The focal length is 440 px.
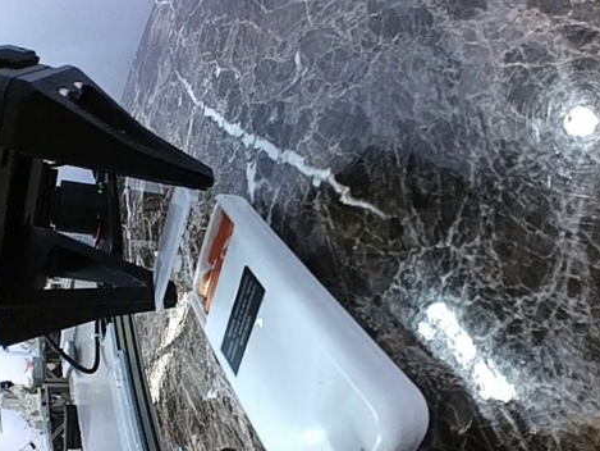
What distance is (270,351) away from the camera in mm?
131

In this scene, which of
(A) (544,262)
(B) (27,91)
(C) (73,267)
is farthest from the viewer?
(C) (73,267)

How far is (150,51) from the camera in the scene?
457 millimetres

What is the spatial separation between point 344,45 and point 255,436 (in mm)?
158

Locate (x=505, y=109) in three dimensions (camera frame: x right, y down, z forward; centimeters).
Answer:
(4.8, -2.8, 9.3)

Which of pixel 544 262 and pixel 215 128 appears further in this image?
pixel 215 128

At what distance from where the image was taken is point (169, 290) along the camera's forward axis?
17.6 cm

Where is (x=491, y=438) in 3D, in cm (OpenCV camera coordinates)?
(4.3, 4.8, 8.4)

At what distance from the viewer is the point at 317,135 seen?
0.156 meters

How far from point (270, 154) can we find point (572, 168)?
127 mm

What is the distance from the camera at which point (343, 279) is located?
13.5cm

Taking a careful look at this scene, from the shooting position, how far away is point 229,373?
15.3cm

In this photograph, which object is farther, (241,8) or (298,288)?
(241,8)

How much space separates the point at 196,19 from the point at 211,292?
24.4 centimetres

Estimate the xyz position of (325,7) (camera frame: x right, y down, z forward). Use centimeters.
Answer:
(0.9, -8.9, 16.3)

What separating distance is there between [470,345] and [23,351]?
389.1 centimetres

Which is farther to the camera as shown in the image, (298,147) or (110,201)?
(110,201)

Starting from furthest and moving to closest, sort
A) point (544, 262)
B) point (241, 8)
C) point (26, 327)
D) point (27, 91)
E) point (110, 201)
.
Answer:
point (110, 201) > point (241, 8) > point (26, 327) > point (27, 91) > point (544, 262)

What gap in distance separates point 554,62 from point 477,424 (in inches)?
3.35

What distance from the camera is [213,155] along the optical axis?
0.779ft

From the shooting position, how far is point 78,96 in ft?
0.489

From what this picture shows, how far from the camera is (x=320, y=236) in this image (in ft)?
0.482

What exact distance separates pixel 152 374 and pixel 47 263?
0.160m
